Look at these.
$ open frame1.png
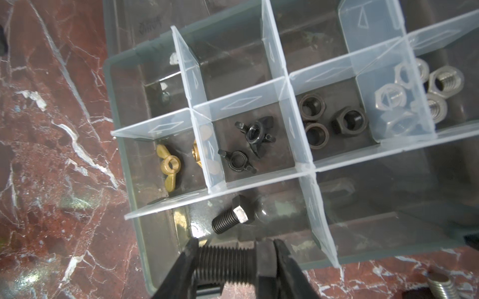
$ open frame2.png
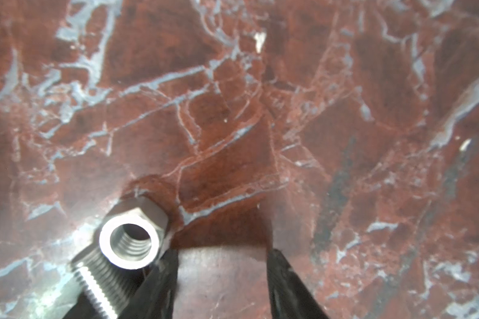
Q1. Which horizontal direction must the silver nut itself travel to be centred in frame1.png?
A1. left

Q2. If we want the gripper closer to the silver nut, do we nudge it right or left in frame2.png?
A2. left

